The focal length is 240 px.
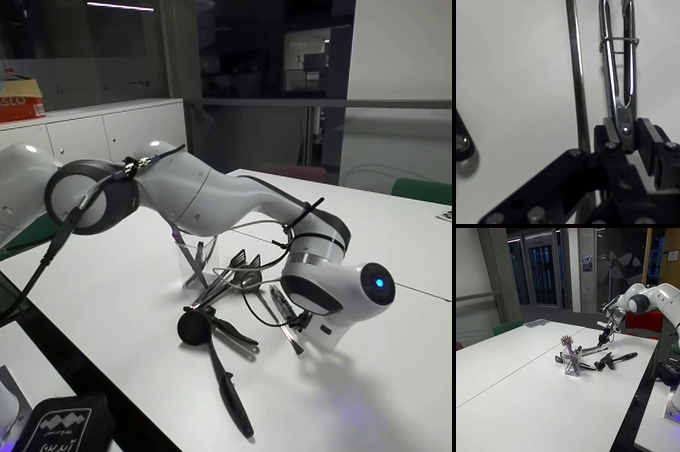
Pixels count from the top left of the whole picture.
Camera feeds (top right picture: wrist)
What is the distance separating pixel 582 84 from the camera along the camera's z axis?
207 mm

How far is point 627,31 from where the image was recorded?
0.621 ft

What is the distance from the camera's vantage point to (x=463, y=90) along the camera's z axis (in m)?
0.219

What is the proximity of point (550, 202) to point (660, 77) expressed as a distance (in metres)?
0.148

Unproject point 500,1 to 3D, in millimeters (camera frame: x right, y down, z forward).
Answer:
(-67, -110, 246)

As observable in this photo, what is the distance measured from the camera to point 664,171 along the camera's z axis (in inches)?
4.50

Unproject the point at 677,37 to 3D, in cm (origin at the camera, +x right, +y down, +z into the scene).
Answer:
(9.7, -6.6, 21.1)

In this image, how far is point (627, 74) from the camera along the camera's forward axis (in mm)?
183

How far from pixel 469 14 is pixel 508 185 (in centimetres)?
17.0

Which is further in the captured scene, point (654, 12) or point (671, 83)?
point (654, 12)

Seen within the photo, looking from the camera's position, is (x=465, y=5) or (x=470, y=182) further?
(x=465, y=5)

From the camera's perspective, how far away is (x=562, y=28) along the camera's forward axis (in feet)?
0.744

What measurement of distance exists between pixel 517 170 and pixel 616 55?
124mm

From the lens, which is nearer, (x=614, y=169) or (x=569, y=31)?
(x=614, y=169)

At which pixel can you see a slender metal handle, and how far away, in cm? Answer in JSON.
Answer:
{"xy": [577, 72], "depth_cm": 21.0}

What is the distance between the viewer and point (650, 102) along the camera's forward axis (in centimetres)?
19.6

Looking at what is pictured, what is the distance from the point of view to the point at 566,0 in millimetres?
236

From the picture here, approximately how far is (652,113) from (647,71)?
37mm
